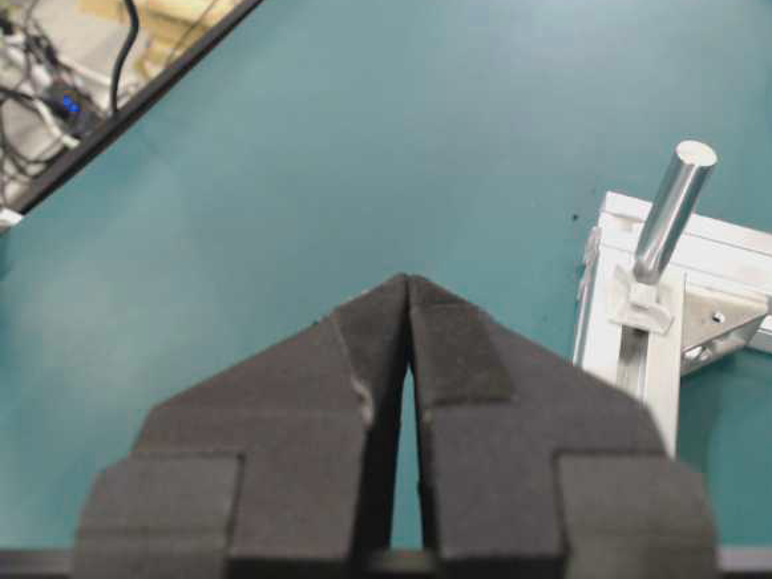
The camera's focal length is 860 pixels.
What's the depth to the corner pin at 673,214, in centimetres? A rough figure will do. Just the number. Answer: 26
